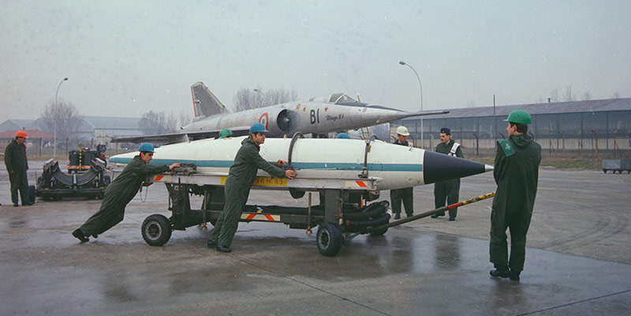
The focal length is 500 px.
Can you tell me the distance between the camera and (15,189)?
12.4m

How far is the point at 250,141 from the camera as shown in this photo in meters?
7.57

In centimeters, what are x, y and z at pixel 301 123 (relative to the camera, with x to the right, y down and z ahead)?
(-47, -118, 1706)

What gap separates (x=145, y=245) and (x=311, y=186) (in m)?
2.82

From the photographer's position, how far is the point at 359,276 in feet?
19.4

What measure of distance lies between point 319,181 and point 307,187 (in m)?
0.21

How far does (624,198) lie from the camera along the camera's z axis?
46.0 ft

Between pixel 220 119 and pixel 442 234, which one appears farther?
pixel 220 119

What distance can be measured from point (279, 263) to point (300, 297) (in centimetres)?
160

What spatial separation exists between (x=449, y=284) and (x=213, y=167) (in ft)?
14.2

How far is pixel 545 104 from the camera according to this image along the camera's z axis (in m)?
65.2

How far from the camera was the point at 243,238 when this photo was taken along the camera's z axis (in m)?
8.47

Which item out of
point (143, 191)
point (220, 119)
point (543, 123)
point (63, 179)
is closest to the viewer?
point (63, 179)

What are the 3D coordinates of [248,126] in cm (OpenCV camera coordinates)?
(-254, -117, 1873)

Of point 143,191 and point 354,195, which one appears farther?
point 143,191

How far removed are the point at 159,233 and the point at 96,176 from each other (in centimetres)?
769

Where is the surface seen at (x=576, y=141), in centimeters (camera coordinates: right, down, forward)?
(3020, -187, 5756)

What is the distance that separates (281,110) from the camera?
17266 millimetres

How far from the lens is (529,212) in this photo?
5750 millimetres

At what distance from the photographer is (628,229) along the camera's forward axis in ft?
29.4

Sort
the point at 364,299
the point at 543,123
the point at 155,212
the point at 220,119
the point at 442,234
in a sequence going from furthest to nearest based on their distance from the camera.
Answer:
the point at 543,123, the point at 220,119, the point at 155,212, the point at 442,234, the point at 364,299

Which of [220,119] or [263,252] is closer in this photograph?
[263,252]

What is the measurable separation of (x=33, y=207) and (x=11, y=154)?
143 cm
